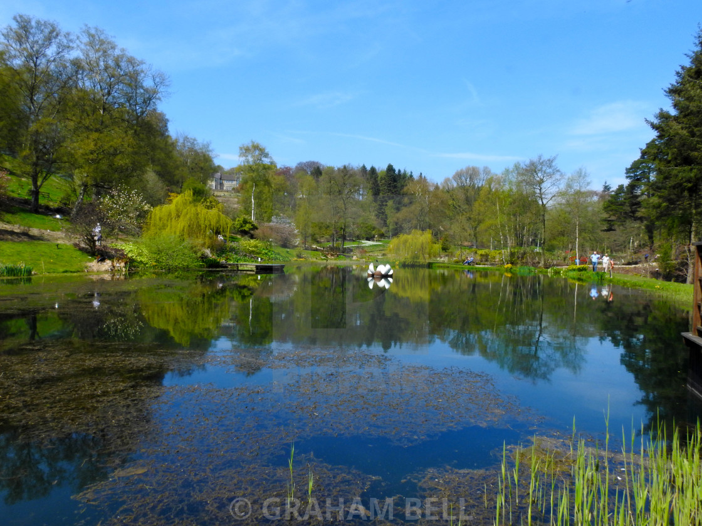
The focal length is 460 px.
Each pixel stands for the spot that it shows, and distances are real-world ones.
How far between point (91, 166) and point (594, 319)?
3076 centimetres

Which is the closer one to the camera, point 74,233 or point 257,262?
point 74,233

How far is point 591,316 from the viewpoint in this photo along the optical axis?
46.3ft

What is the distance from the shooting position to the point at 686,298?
696 inches

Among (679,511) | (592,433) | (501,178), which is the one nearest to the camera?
(679,511)

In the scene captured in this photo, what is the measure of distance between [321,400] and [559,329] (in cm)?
812

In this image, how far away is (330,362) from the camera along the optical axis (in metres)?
8.00

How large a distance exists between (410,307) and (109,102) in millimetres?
32254

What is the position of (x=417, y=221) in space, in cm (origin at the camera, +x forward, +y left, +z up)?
(5725, -818, 515)

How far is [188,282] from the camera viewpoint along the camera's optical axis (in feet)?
72.0

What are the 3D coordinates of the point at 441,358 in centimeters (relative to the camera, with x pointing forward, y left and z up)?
(848, -166, -175)

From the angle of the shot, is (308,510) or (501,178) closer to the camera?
(308,510)

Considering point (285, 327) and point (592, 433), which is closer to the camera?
point (592, 433)

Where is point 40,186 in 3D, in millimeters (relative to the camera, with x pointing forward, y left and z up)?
(30703, 20596, 5050)

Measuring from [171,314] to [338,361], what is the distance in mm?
6386

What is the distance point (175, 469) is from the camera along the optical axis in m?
4.03

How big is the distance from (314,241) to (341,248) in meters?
4.81

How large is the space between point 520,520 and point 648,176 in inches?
1480

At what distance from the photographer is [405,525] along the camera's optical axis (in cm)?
336

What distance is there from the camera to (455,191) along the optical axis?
56.5 metres

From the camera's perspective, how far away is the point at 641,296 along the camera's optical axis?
2000 cm

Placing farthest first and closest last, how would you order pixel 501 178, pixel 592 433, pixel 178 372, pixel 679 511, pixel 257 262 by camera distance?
pixel 501 178
pixel 257 262
pixel 178 372
pixel 592 433
pixel 679 511

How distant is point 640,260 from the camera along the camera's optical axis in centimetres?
3853
